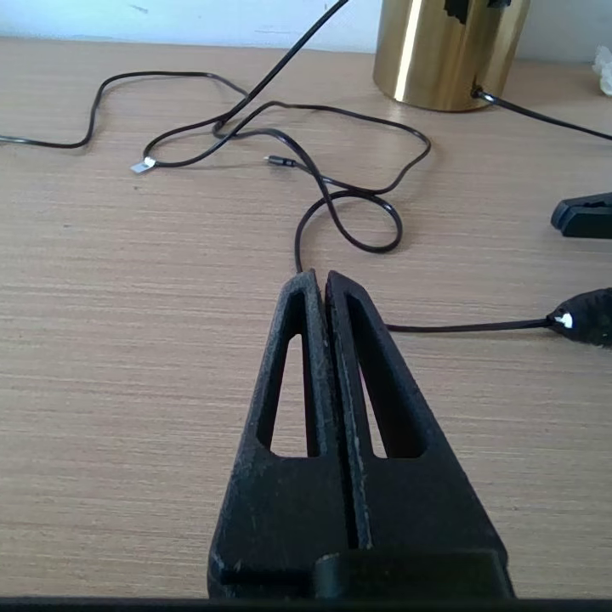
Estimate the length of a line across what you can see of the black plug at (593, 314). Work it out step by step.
True span ~ 3.5 cm
Opposite edges: (582, 293), (611, 345)
Apparent span = sqrt((611 - 582)**2 + (345 - 293)**2) = 60 px
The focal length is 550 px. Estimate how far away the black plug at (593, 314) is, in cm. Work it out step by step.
Depth = focal length * true span / apparent span = 550 * 3.5 / 60 = 32.1 cm
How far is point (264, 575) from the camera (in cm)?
6.8
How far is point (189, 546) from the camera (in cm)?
24.2
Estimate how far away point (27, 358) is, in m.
0.306
